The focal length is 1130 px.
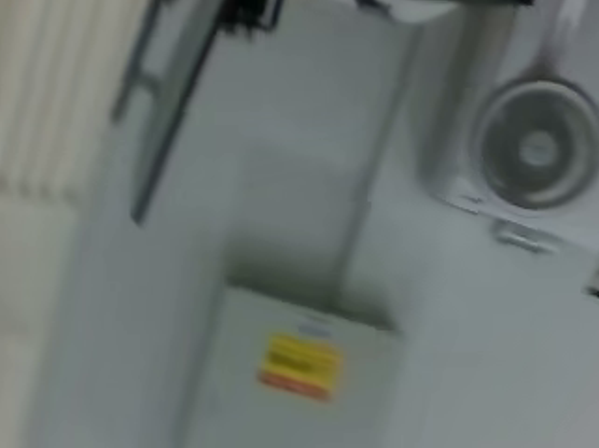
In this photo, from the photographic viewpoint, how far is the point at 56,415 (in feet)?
11.09

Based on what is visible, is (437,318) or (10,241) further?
(437,318)

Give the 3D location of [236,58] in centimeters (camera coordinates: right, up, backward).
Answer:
(-18.8, 48.5, -337.7)

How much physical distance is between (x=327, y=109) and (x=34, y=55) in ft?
8.94

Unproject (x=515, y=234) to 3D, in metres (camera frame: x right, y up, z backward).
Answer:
(0.641, -0.033, -3.431)

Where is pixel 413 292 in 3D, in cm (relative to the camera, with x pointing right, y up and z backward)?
(34.2, -20.6, -343.4)

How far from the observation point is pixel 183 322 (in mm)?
3394

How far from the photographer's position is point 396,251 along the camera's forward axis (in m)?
3.43

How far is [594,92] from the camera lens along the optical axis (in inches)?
127.60

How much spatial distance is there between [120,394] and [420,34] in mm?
1395

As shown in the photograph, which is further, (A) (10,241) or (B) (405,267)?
(B) (405,267)

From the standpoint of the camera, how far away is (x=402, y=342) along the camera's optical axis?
3.41 metres

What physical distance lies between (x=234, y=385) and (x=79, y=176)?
264.6 centimetres

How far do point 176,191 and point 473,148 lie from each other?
87.1 cm

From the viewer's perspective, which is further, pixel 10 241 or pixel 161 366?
pixel 161 366

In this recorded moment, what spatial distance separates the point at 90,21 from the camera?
72.3cm

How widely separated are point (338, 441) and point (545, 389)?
0.65 m

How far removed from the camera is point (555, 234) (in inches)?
129.68

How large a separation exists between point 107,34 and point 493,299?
9.269 feet

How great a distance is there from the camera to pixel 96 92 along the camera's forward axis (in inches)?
29.41

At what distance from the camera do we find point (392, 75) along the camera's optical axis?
3411mm
